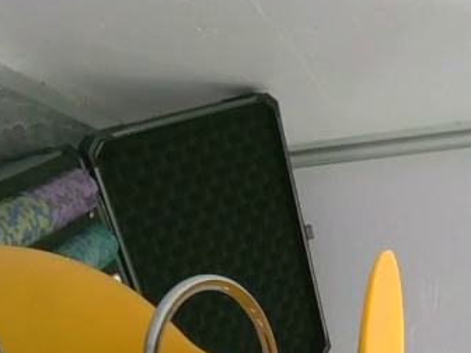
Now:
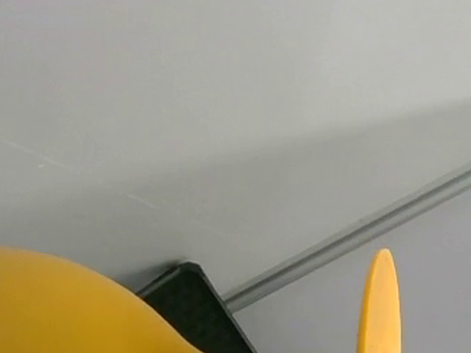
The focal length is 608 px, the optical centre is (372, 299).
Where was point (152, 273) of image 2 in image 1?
[223, 92]
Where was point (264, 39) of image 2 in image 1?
out of view
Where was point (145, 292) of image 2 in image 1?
[212, 108]
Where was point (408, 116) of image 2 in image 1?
out of view
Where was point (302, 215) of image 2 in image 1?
[405, 90]
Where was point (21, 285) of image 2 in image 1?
moved
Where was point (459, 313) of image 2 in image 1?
out of view
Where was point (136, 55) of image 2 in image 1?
out of view
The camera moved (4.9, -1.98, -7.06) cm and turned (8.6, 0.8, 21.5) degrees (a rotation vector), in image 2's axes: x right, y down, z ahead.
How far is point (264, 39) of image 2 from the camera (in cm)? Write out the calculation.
Match in image 1: out of view, so can't triangulate
Estimated depth ≈ 43.8 cm
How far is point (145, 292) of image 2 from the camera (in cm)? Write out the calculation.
Match in image 1: (212, 108)
Lens distortion: small
Corrected for the turn = (212, 108) rotated by (-8.6, -0.8, -21.5) degrees = (167, 273)
Parallax in x = 167 − 145 = 22 px
Pixels from centre = 167 − 372 = -205 px
Depth = (focal length × move right − pixels from centre × move ahead) ÷ parallax = (608 × 4.9 − (-205) × (-7.06)) ÷ 22 = (2979.2 − 1447.3) ÷ 22 = 1531.9 ÷ 22 = 69.6 cm
